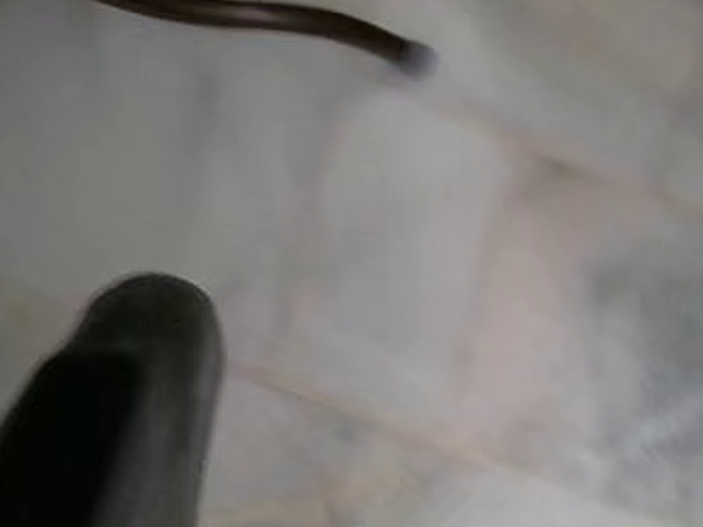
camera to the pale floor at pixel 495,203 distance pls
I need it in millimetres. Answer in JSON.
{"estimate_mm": 711}
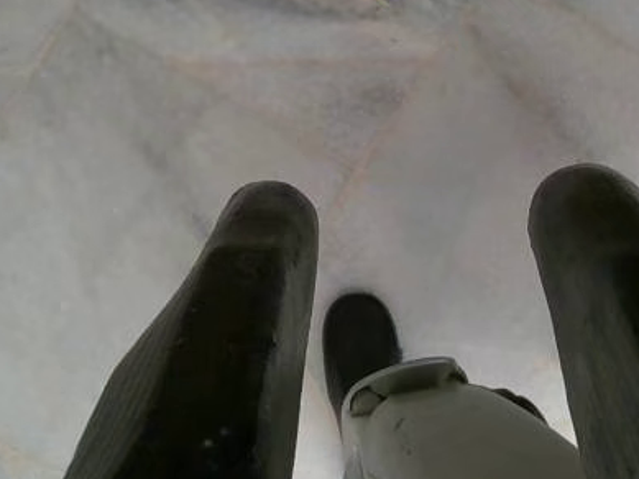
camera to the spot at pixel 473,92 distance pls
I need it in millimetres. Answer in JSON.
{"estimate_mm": 631}
